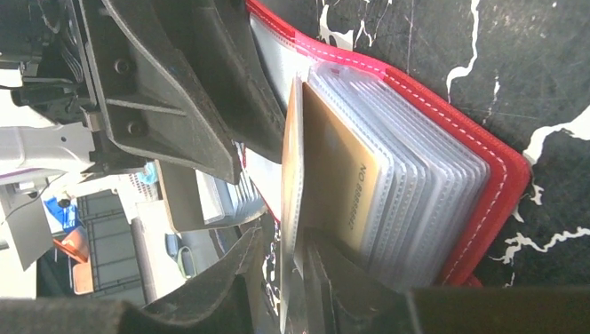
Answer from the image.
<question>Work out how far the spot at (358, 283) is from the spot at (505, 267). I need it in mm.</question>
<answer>47 millimeters.</answer>
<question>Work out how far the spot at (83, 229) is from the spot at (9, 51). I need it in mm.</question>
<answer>2966 millimeters.</answer>
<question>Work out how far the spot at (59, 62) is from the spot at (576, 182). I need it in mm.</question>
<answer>296 millimeters.</answer>
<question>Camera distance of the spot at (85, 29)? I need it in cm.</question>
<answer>17.2 centimeters.</answer>
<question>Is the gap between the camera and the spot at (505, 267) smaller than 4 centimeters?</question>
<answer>No.</answer>
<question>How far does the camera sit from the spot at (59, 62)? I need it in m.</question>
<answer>0.264 meters.</answer>
